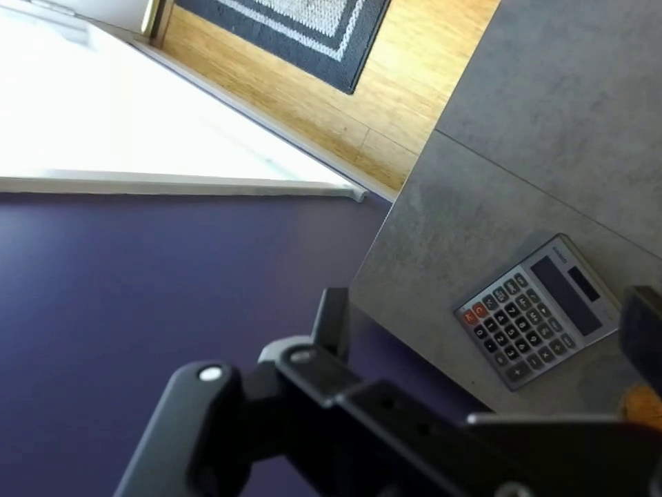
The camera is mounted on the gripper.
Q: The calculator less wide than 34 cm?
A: Yes.
